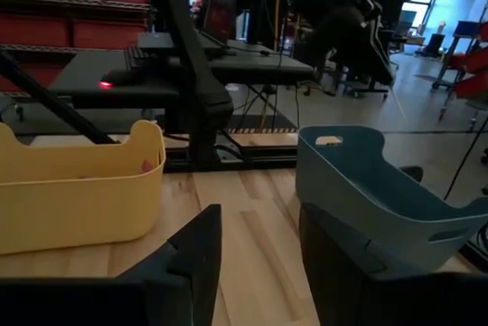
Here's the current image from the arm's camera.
A puck slides from the yellow bin located at (33, 198) horizontally toward the right border of the image. Will it go over the image's central vertical line?
yes
Poking the yellow bin located at (33, 198) so it moves away from the image's vertical centre line: left or right side?
right
